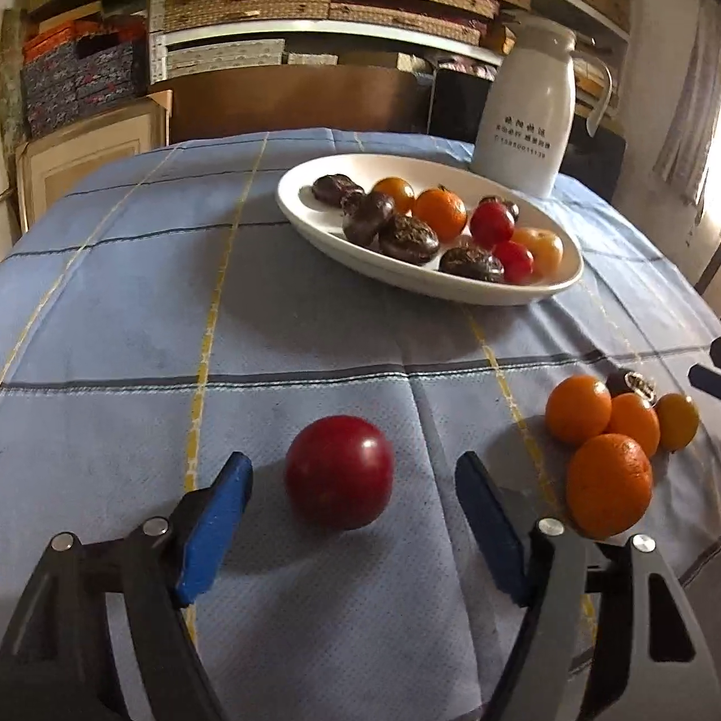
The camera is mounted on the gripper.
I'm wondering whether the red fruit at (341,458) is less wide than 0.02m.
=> No.
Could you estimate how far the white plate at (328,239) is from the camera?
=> 0.184m.
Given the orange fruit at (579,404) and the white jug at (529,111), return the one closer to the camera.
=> The orange fruit.
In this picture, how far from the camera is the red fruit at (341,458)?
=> 0.100m.
